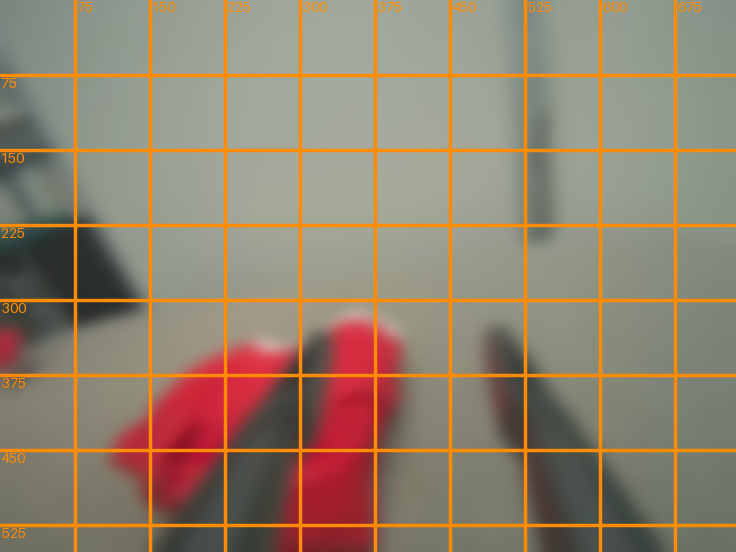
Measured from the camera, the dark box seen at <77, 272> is 161 cm away.
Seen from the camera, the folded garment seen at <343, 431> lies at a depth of 21 cm.
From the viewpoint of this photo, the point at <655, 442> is 19 cm away.
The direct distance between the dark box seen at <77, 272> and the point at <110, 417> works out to 156 cm.
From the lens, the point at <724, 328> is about 25 cm away.
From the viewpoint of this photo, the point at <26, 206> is 169 cm away.
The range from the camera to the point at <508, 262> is 45 cm.
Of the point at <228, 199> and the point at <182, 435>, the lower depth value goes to the point at <182, 435>.
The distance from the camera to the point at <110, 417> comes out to 36 cm.
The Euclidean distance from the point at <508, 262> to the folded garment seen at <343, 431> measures 32 cm.
